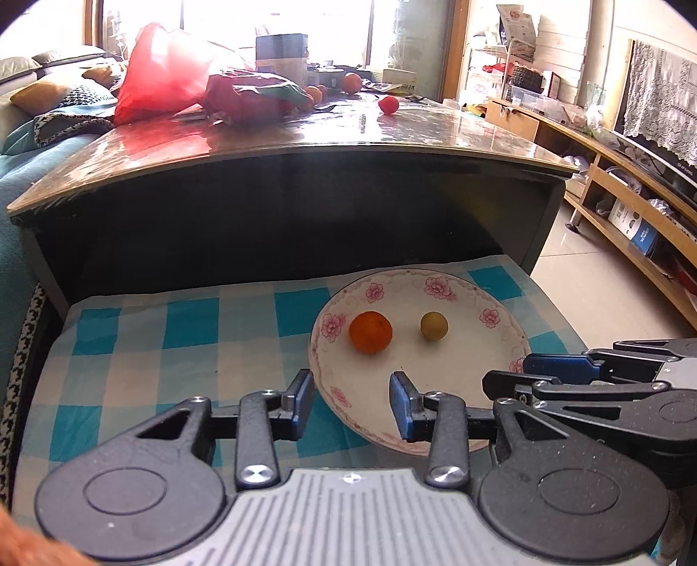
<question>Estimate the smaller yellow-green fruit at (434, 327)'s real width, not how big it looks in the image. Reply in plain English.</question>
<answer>About 25mm.</answer>
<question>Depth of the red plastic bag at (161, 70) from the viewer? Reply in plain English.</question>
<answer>Approximately 378mm.</answer>
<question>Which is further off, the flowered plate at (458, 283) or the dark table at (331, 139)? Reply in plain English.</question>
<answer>the flowered plate</answer>
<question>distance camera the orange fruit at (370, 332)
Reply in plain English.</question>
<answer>Around 256mm.</answer>
